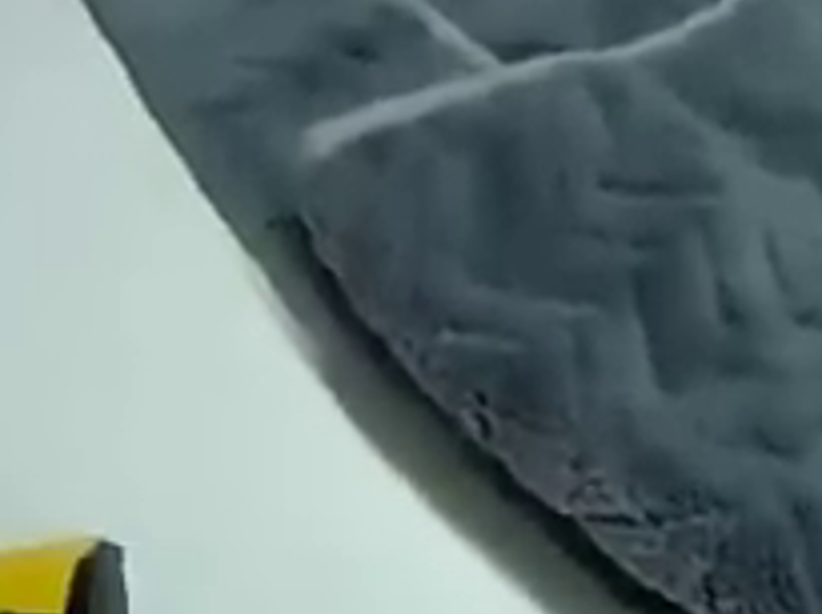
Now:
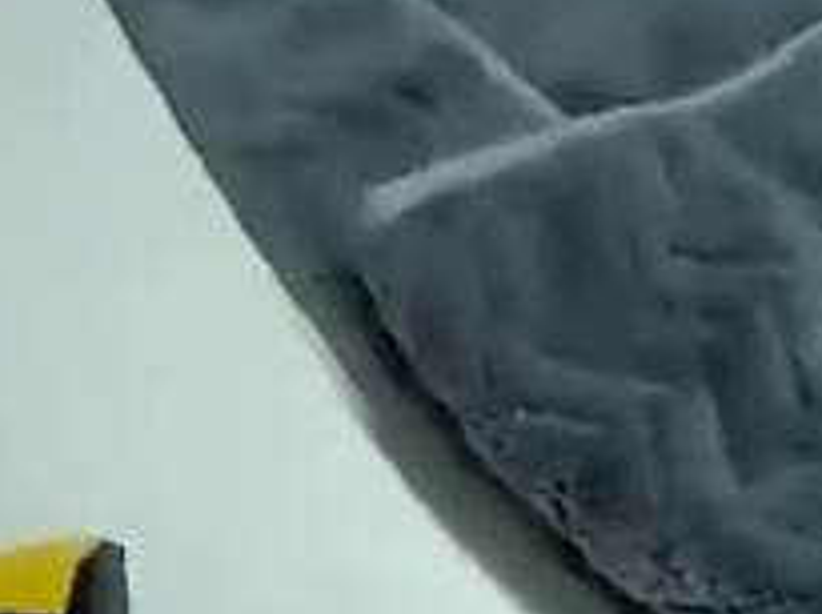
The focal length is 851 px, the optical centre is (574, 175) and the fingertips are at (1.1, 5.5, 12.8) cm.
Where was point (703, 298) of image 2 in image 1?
[632, 228]
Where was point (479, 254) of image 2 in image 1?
[414, 190]
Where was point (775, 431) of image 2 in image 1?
[702, 349]
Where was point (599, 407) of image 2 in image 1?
[525, 327]
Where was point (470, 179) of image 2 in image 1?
[404, 117]
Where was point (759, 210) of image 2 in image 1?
[691, 148]
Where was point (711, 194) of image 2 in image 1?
[648, 136]
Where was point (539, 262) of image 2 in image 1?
[474, 198]
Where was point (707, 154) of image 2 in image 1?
[647, 100]
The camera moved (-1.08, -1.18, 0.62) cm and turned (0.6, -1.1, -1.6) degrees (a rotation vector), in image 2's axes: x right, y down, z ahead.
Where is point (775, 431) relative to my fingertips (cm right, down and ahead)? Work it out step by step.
Match in image 1: (702, 349)
Lens distortion: too large to triangulate
Depth: about 14.3 cm
Right of the camera: about 3.6 cm
Down from the camera: about 4.5 cm
From the fingertips = (right, down, depth) - fingertips = (3.6, 4.5, 14.3) - (1.1, 5.5, 12.8) = (2.5, -1.0, 1.5) cm
Between the fingers? no
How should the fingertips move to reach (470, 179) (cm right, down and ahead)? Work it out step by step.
Match in image 1: (404, 117)
Lens distortion: small
Without the rotation = (404, 117) rotated by (-0.6, 1.1, 1.6) degrees = (423, 122)
Parallax in y = 122 - 179 = -57 px
Pixels from centre = 122 - 175 = -53 px
Depth = (focal length * move down - pixels from centre * move ahead) / parallax = (851 * (-1.18) - (-53) * 0.62) / (-57) = (-1004.18 - (-32.86)) / (-57) = -971.32 / (-57) = 17.0 cm
Right of the camera = (x - centre x) * depth / focal length = (470 - 574) * 17.0 / 851 = -2.1 cm
Down from the camera = (y - centre y) * depth / focal length = (179 - 175) * 17.0 / 851 = 0.1 cm
From the fingertips = (right, down, depth) - fingertips = (-2.1, 0.1, 17.0) - (1.1, 5.5, 12.8) = (-3.2, -5.4, 4.2) cm
Between the fingers? no
